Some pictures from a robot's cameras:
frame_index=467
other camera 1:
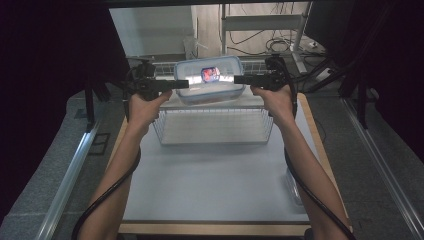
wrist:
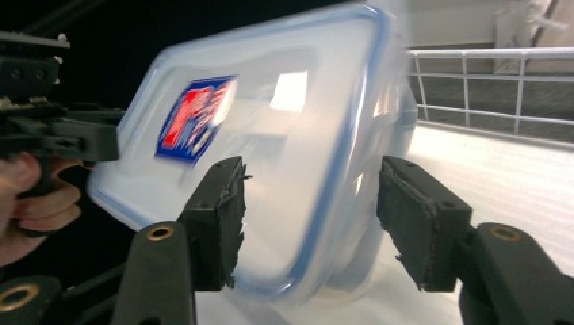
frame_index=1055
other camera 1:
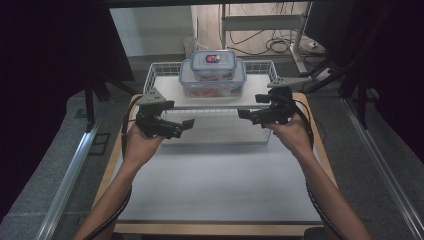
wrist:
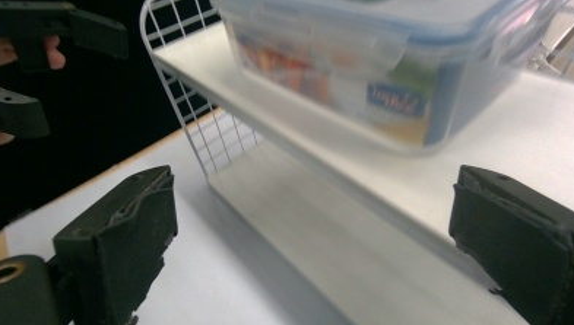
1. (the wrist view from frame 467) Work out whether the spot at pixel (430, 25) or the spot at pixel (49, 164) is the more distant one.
Probably the spot at pixel (430, 25).
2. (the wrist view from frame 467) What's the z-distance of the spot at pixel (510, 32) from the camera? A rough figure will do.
Approximately 122 centimetres.
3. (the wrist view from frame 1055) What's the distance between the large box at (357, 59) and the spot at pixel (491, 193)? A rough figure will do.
approx 9 centimetres
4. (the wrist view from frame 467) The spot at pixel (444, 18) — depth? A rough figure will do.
Around 142 centimetres.
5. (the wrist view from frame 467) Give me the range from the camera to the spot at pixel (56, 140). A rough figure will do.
The spot at pixel (56, 140) sits about 20 centimetres away.
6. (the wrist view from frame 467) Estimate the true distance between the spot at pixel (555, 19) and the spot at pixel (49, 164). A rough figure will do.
Roughly 164 centimetres in a straight line.
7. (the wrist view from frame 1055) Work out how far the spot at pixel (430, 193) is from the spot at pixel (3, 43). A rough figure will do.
I'd say 29 centimetres.
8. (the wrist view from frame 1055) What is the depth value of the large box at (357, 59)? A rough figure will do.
I'd estimate 15 centimetres.
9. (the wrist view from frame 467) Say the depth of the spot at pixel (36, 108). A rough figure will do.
Roughly 23 centimetres.
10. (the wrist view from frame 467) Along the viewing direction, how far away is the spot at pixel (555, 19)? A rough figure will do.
I'd estimate 115 centimetres.
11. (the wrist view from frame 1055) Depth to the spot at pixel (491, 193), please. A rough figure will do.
That's 8 centimetres.
